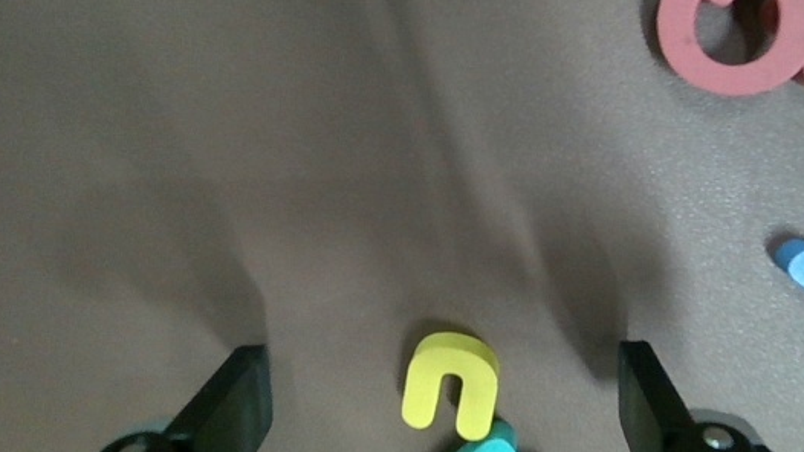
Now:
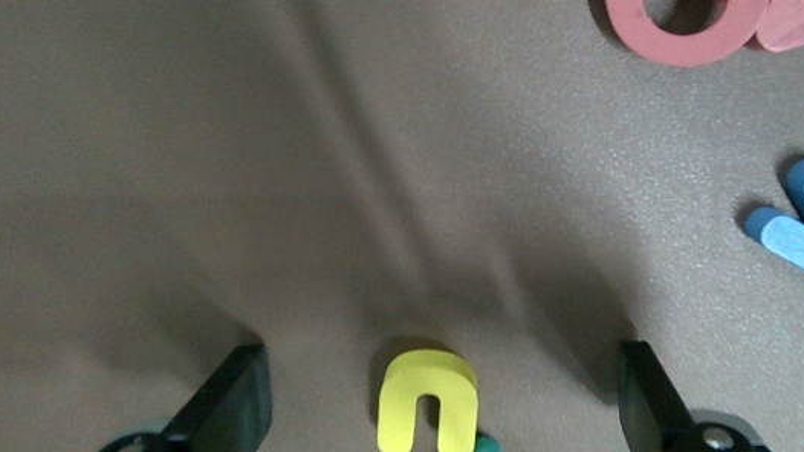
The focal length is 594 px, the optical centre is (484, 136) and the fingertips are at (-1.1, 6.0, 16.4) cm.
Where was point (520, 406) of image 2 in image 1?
[537, 398]
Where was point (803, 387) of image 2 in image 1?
out of view
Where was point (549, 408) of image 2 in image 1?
[564, 403]
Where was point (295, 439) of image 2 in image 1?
[327, 399]
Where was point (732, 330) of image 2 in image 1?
[752, 355]
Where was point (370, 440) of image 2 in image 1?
[395, 409]
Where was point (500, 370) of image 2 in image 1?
[522, 360]
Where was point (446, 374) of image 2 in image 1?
[471, 357]
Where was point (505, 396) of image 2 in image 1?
[523, 386]
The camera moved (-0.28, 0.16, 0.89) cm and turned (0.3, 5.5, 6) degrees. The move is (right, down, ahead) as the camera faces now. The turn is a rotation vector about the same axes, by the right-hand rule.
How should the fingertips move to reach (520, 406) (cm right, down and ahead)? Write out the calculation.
In image 1: (537, 398)
Lens distortion: small
With the camera's turn undone = (537, 398) rotated by (-0.3, -5.5, -6) degrees = (507, 396)
Shift in x = 507 - 520 = -13 px
Pixels from centre = 507 - 484 = 23 px
Depth = (focal length * move right - pixels from centre * move ahead) / shift = (594 * (-0.28) - 23 * 0.89) / (-13) = (-166.32 - 20.47) / (-13) = -186.79 / (-13) = 14.4 cm
Right of the camera = (x - centre x) * depth / focal length = (520 - 484) * 14.4 / 594 = 0.9 cm
Down from the camera = (y - centre y) * depth / focal length = (406 - 136) * 14.4 / 594 = 6.5 cm
From the fingertips = (right, down, depth) - fingertips = (0.9, 6.5, 14.4) - (-1.1, 6.0, 16.4) = (2.0, 0.5, -2.0) cm
Between the fingers? yes
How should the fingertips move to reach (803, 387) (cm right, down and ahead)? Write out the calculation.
In image 1: out of view, so can't triangulate
Estimated depth: about 14.8 cm
Right of the camera = (x - centre x) * depth / focal length = (803 - 484) * 14.8 / 594 = 7.9 cm
Down from the camera = (y - centre y) * depth / focal length = (387 - 136) * 14.8 / 594 = 6.3 cm
From the fingertips = (right, down, depth) - fingertips = (7.9, 6.3, 14.8) - (-1.1, 6.0, 16.4) = (9.0, 0.3, -1.6) cm
Between the fingers? no
